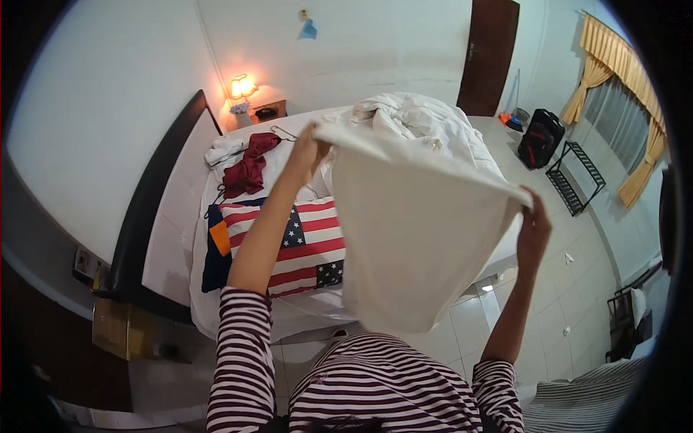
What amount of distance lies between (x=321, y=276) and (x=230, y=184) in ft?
2.787

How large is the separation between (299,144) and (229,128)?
6.356 feet

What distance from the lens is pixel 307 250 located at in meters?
0.721

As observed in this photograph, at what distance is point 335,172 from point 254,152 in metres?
1.005

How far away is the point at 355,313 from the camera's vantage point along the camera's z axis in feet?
2.439

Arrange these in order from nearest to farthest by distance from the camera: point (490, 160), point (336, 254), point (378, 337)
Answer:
point (378, 337) < point (336, 254) < point (490, 160)

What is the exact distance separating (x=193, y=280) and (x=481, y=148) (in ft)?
5.789

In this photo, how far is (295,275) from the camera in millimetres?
733

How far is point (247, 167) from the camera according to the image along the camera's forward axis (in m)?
1.234

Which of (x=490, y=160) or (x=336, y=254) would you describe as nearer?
(x=336, y=254)

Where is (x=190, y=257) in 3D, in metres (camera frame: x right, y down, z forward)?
(-0.813, 0.216, 1.009)

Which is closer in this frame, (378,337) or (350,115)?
(378,337)

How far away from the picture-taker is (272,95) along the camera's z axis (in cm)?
208.0

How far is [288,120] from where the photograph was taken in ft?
5.385

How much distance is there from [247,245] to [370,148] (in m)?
0.265

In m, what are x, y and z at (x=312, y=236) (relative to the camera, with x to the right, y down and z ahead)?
(-0.088, 0.061, 0.750)

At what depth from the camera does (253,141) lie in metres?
1.349

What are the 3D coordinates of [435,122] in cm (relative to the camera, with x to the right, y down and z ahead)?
(57.4, -56.7, 113.1)

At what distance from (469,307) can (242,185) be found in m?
1.652

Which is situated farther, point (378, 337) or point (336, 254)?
point (336, 254)

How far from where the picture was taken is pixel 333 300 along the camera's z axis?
855mm

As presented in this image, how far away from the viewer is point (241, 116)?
181.4 centimetres

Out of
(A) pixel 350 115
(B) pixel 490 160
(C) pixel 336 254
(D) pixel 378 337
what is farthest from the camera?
(A) pixel 350 115
